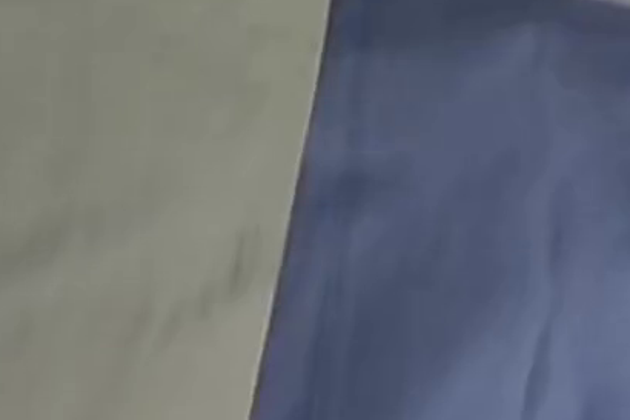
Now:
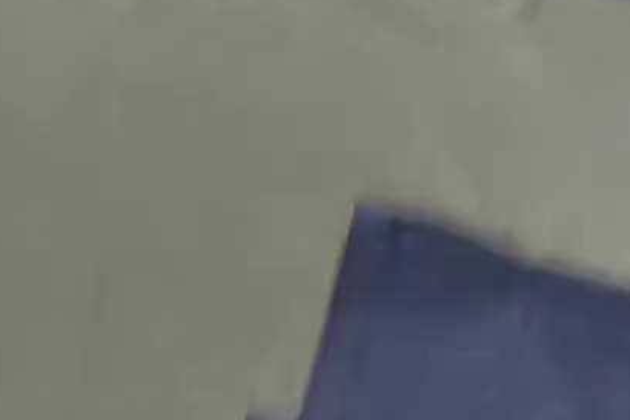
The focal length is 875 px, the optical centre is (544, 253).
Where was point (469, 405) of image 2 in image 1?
[485, 132]
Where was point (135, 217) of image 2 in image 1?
[108, 4]
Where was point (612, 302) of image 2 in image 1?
[627, 23]
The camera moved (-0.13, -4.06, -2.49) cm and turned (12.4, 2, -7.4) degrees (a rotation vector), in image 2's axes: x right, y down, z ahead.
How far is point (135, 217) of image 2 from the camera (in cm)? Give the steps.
Match in image 1: (108, 4)
Lens distortion: too large to triangulate
Depth by eye ≈ 37.3 cm
